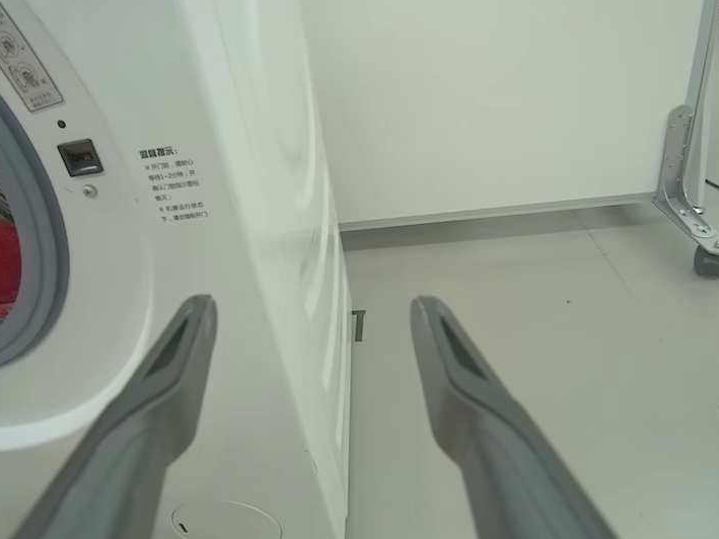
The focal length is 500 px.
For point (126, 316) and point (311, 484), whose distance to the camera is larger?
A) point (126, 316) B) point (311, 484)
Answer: B)
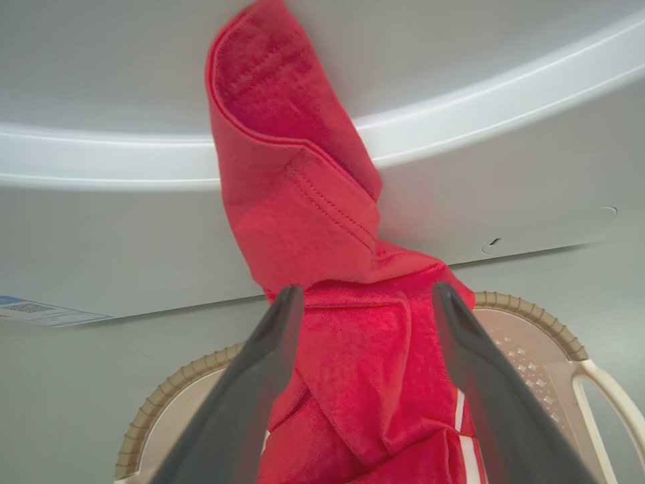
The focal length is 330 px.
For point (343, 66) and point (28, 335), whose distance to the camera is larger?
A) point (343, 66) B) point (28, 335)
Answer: B)
